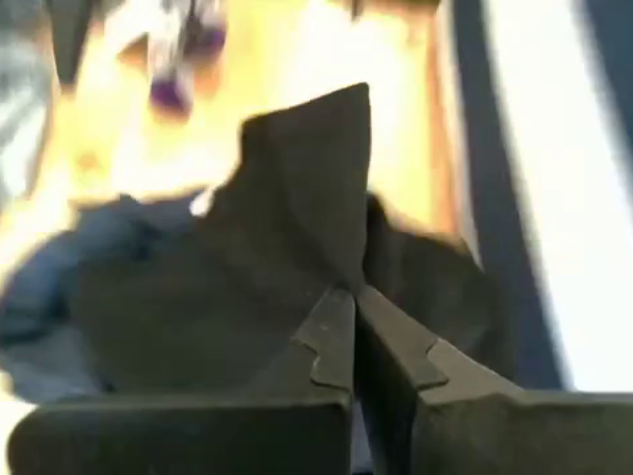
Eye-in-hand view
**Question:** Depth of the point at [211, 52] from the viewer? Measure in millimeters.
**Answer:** 344

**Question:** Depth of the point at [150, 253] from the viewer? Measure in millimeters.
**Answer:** 259

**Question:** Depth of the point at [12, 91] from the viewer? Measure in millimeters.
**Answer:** 274

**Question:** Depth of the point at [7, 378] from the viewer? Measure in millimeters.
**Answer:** 238

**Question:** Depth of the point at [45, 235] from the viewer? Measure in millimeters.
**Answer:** 266

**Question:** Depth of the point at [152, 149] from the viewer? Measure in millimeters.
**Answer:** 311

